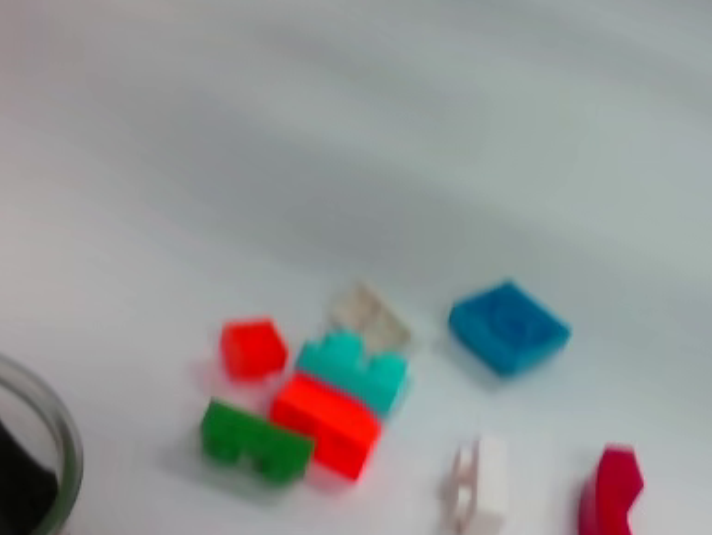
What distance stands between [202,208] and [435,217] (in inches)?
3.69

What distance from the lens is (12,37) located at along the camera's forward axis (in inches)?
18.46

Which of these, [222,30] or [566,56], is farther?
[566,56]

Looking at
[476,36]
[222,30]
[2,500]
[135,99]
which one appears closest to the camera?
[2,500]

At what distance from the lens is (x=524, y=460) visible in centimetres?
34.8

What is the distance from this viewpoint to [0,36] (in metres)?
0.468

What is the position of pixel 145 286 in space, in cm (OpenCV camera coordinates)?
(-6.7, 0.6, 36.7)

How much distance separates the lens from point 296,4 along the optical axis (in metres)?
0.570

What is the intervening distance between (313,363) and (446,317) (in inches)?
3.12

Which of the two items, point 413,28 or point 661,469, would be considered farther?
point 413,28

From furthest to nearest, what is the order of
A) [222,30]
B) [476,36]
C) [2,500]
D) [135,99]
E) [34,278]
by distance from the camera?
[476,36], [222,30], [135,99], [34,278], [2,500]

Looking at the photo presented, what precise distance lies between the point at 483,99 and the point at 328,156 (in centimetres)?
11.5

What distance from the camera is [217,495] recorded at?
0.306 m

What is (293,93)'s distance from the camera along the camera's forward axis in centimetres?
49.6

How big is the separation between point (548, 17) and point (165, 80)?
26.8 centimetres

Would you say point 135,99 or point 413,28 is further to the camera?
point 413,28

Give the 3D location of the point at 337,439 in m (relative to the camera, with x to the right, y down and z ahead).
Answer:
(-0.005, 0.049, 0.317)

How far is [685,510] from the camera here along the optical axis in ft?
1.142

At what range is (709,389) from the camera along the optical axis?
1.315 ft

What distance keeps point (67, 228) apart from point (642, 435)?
202 mm

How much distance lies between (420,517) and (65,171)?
0.181m

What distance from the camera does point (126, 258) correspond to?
0.376 meters

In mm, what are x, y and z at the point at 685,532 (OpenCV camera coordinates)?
(101, 82, 341)
